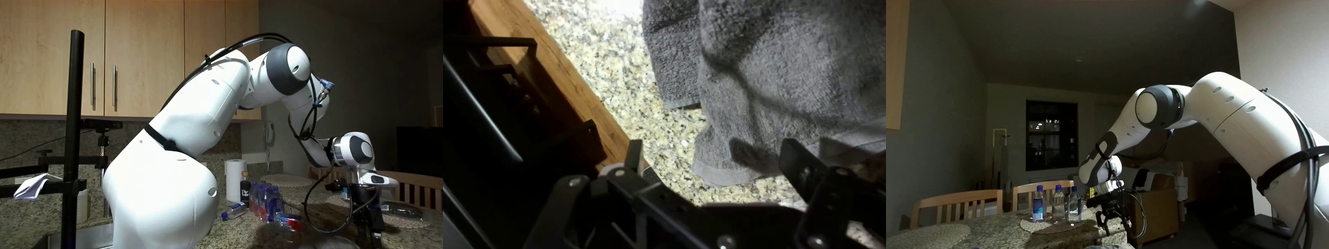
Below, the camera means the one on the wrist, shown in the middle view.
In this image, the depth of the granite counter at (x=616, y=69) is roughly 32.2 centimetres.
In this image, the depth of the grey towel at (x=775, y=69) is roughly 18.9 centimetres.
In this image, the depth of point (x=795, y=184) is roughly 14.4 centimetres.
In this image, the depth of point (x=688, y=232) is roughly 7.3 centimetres.
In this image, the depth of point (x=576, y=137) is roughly 148.5 centimetres.
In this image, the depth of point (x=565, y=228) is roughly 8.2 centimetres.
